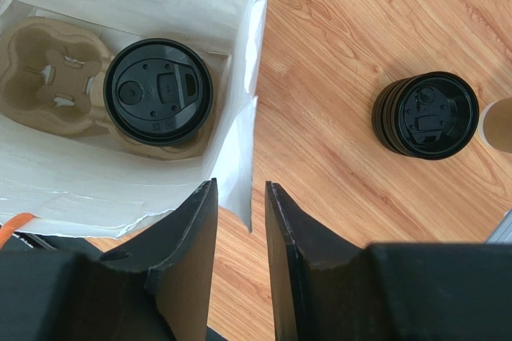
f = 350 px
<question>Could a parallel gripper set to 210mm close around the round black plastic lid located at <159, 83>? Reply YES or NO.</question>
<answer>YES.</answer>
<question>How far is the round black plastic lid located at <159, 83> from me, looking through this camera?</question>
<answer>275mm.</answer>
